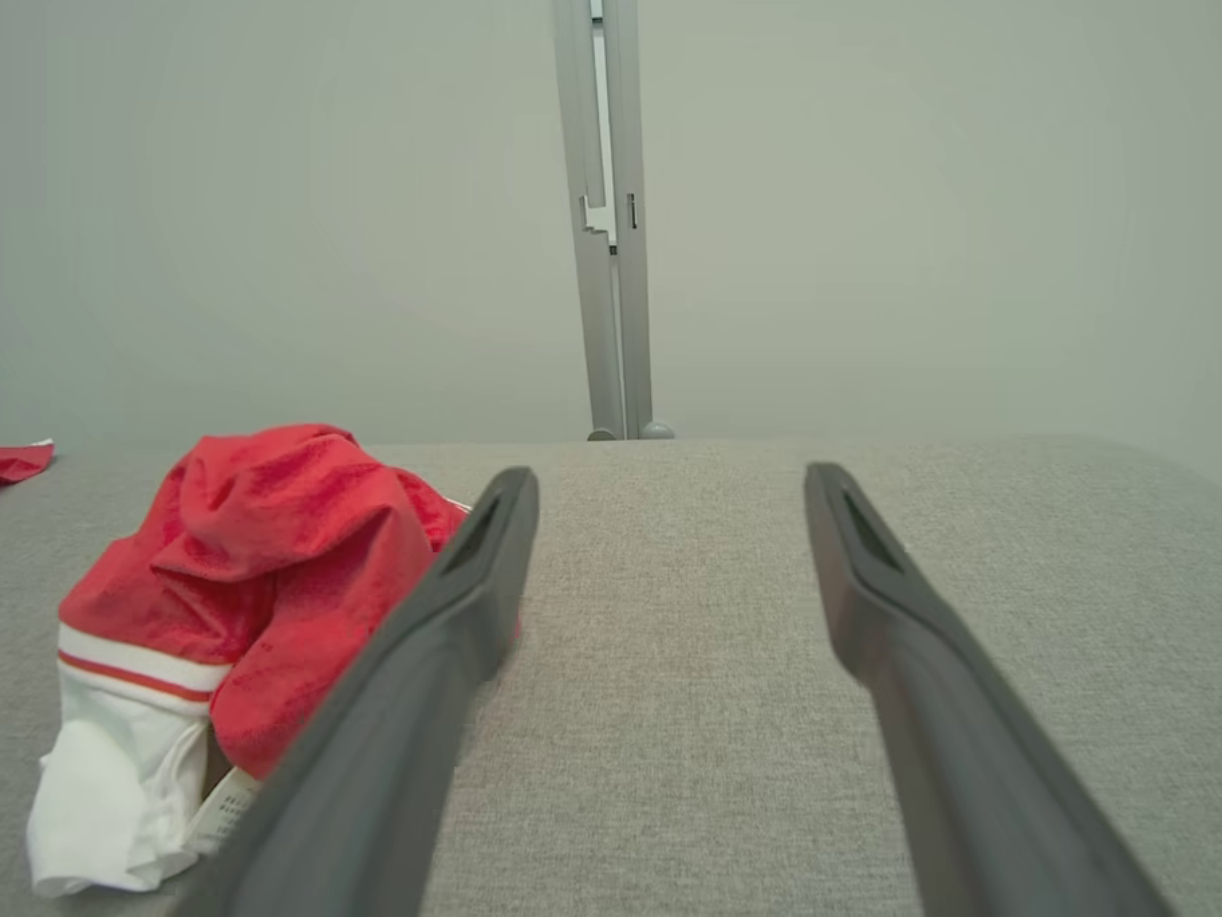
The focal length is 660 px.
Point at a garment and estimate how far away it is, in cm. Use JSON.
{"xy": [227, 606], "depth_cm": 21.0}
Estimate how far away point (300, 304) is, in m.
0.74
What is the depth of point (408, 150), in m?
0.66
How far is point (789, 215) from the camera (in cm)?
67.3
